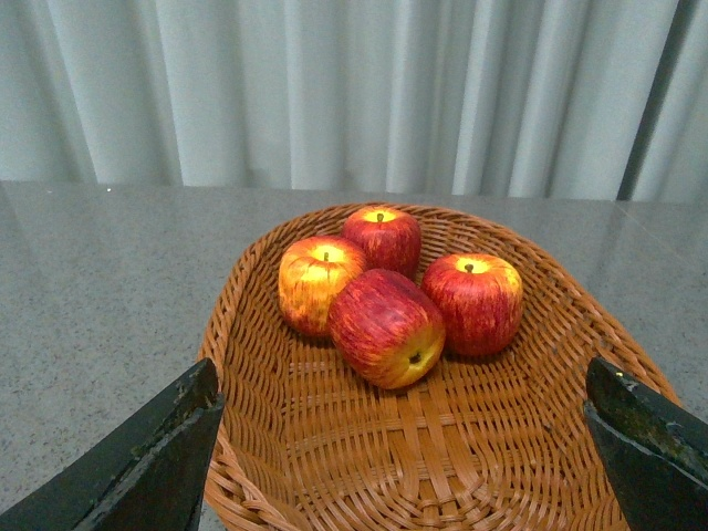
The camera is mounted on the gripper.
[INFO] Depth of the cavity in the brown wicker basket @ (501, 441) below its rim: 2 inches
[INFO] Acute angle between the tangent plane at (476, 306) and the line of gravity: 23 deg
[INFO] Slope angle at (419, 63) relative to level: 90 deg
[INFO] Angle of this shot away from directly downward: 61 deg
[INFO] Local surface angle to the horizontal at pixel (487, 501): 3 deg
